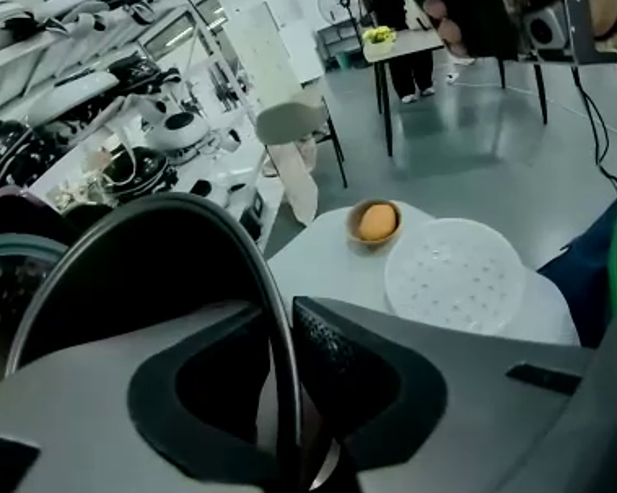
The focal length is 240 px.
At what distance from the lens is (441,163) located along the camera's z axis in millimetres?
1568

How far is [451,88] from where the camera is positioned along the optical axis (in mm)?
1994

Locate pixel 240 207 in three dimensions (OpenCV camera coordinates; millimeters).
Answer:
(-439, -242, 1524)

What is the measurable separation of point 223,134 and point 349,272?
1227 mm

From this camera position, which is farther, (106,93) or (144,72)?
(144,72)

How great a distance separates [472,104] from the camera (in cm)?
174.6

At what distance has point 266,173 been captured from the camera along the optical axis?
2.571 meters

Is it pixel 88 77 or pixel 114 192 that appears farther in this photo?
pixel 114 192

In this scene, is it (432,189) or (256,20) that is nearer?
(432,189)

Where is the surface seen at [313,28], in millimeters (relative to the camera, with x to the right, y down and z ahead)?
(198, -3814, 3256)

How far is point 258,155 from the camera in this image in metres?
1.799

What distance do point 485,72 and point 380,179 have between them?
1.925 metres

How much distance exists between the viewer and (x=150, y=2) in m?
0.693

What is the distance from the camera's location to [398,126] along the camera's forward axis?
1.992 meters

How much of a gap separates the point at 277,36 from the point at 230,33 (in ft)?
3.195

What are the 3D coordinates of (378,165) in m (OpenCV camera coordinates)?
(0.557, -0.612, 1.816)

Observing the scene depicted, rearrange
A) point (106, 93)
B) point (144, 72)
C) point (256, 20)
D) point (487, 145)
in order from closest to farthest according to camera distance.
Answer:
point (106, 93) → point (144, 72) → point (487, 145) → point (256, 20)

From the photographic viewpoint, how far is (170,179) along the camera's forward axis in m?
1.050

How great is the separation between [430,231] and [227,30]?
5100 mm

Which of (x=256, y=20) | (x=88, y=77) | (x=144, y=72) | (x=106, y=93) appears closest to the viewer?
(x=88, y=77)

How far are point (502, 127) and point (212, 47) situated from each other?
2237 mm

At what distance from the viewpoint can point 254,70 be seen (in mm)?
3837

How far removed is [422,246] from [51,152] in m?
1.141
